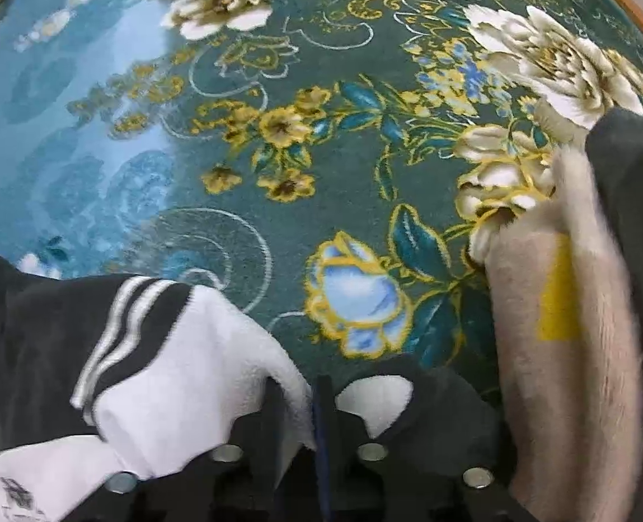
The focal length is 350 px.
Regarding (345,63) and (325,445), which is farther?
(345,63)

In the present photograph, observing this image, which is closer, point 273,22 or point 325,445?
point 325,445

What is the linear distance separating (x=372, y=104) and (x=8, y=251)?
0.42 metres

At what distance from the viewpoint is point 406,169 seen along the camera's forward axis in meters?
0.26

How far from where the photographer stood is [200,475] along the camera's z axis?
62 mm

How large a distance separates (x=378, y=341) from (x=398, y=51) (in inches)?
10.63

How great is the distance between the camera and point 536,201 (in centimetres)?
23.5

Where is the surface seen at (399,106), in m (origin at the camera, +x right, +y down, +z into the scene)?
(0.069, -0.135, 0.270)

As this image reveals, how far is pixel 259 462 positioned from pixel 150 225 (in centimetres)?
24.2

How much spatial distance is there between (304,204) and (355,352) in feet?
0.38

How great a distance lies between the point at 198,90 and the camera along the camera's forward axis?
11.35 inches

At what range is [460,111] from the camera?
26.6cm

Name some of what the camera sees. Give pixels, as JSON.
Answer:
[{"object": "white sleeve", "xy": [195, 366]}]

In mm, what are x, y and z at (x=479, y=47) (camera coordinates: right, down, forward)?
(173, -230, 285)

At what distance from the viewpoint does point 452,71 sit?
0.28m

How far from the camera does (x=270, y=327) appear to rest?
0.24m

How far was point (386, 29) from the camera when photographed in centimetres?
29.3
